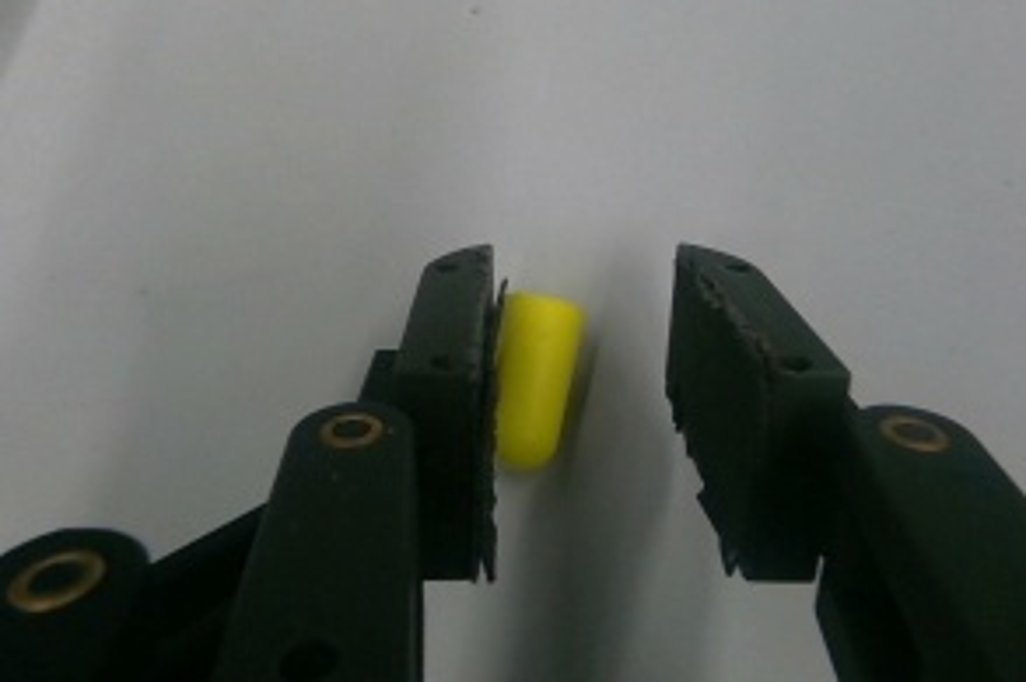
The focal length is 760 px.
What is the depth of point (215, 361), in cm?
11.9
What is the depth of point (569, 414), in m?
0.118
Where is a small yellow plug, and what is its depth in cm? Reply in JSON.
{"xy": [537, 379], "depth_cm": 10.8}
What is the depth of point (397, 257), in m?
0.124
